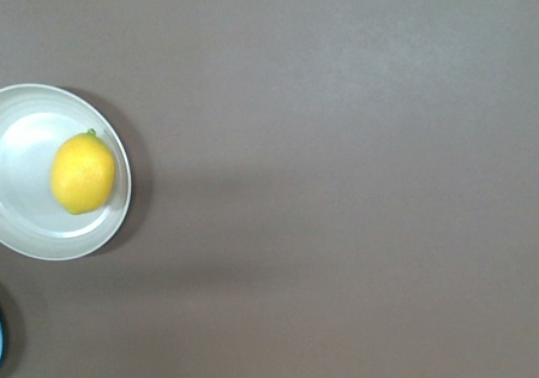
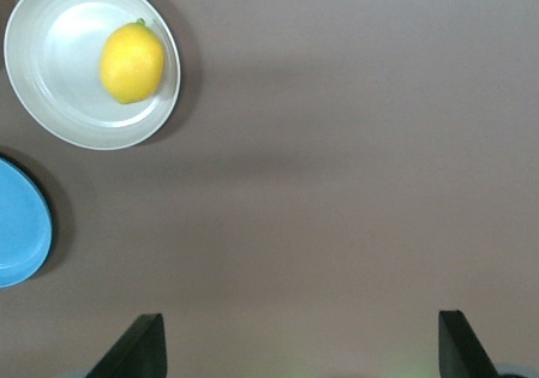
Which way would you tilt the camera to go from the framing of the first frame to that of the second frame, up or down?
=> Down
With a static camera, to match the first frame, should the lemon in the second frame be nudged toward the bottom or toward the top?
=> Toward the bottom
